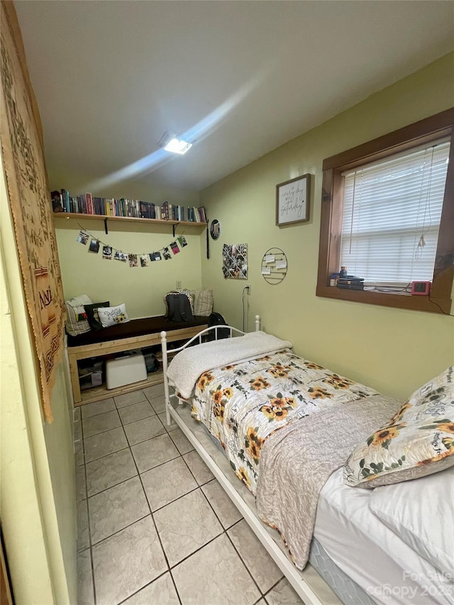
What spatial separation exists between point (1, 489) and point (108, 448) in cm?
150

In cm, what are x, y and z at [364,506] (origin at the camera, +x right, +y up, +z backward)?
(47, -70, -80)

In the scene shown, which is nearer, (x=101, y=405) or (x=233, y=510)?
(x=233, y=510)

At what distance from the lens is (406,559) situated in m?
0.67

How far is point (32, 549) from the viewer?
673mm

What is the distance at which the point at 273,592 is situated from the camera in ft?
3.49

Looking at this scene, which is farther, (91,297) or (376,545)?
(91,297)

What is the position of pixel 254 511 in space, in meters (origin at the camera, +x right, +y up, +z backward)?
(0.14, -1.10, -1.24)

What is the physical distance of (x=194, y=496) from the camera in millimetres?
1499

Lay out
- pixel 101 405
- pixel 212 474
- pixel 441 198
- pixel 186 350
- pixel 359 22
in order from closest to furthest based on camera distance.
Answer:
pixel 359 22 → pixel 441 198 → pixel 212 474 → pixel 186 350 → pixel 101 405

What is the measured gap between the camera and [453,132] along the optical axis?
122 cm

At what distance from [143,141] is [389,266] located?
2.17m

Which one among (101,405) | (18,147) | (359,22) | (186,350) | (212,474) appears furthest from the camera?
(101,405)

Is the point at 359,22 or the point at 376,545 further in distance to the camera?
the point at 359,22

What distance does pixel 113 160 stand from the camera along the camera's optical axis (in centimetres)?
234

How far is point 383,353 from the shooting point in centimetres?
159

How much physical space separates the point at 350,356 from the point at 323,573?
47.6 inches

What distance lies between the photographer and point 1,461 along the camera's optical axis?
61 centimetres

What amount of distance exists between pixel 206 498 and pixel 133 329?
1.77 m

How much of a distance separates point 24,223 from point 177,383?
4.94ft

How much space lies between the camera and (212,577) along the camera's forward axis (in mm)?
1106

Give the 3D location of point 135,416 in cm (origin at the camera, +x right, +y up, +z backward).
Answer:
(-88, -111, -228)

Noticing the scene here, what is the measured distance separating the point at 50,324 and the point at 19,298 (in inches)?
12.8
